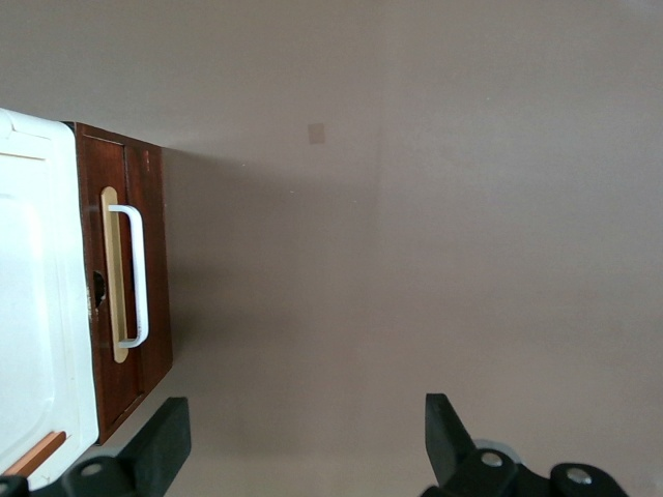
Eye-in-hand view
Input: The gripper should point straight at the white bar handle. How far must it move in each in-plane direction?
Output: 21.3 cm to the left and 4.5 cm up.
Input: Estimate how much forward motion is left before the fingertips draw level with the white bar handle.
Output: Approx. 30.5 cm.
